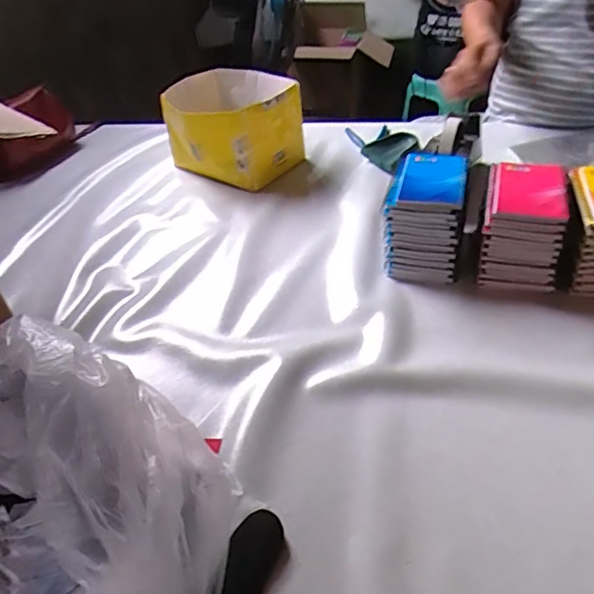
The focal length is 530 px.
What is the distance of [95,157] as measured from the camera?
1.06 meters

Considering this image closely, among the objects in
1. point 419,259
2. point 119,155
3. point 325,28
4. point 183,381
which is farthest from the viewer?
point 325,28

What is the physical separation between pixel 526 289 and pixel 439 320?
12.3cm

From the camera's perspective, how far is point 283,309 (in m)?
0.69

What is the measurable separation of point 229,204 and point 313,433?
472mm

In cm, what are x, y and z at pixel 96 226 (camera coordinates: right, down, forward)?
(-32.2, -11.4, 84.6)

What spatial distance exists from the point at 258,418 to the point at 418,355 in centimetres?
19.5

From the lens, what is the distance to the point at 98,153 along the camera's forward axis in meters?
1.06

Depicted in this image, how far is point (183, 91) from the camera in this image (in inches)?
37.10

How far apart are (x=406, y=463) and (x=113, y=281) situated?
0.48 m

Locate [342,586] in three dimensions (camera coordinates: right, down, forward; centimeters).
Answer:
(3.8, 23.8, 43.1)

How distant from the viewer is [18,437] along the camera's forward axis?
0.41 metres

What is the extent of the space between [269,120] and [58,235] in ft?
1.26

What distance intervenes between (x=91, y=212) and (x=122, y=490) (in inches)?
24.28

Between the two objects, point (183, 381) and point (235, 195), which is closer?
point (183, 381)

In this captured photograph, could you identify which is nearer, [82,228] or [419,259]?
[419,259]

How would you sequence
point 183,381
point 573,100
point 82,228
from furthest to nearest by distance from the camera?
point 573,100
point 82,228
point 183,381

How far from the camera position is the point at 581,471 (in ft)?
1.56

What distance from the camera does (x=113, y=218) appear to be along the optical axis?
0.86 m

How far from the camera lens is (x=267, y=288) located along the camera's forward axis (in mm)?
714

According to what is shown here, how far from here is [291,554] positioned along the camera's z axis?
0.45 metres

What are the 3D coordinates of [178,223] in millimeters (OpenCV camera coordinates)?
(-193, -119, 854)
